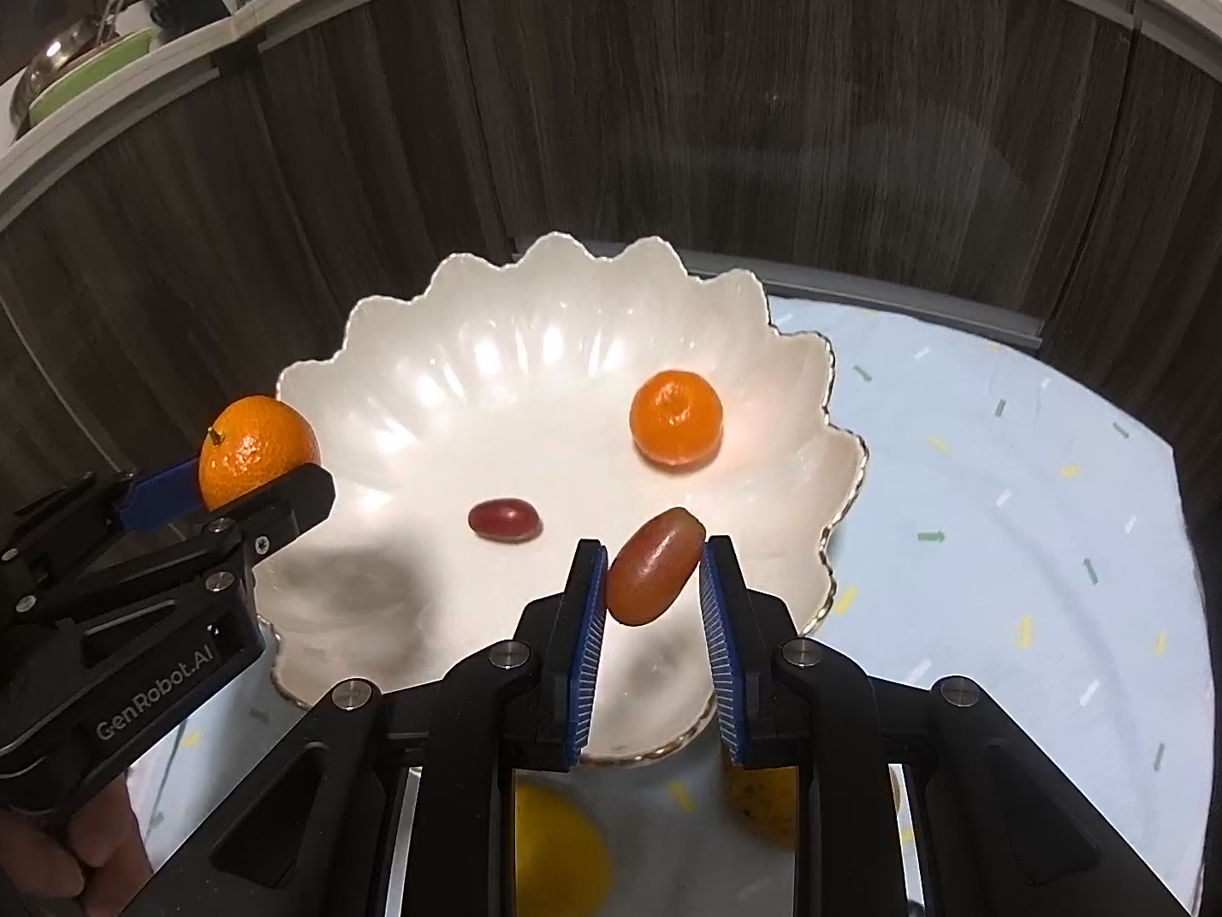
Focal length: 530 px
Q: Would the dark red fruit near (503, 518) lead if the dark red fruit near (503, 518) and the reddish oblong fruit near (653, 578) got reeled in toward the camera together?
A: no
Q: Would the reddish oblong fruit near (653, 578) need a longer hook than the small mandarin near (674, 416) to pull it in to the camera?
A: no
